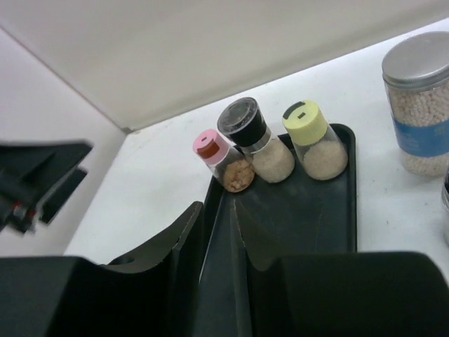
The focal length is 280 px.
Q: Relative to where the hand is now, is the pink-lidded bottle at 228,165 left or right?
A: Right
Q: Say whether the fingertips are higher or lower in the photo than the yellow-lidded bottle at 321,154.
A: Lower
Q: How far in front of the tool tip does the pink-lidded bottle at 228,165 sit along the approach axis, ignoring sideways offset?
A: 20.4 cm
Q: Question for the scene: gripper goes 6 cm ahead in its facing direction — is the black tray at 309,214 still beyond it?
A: Yes
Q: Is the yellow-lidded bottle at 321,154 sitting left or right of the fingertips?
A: Right
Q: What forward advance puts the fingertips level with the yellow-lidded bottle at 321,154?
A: 16.0 cm
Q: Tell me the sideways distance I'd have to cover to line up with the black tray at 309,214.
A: 11.9 cm right
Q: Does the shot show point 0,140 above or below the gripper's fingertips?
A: Above
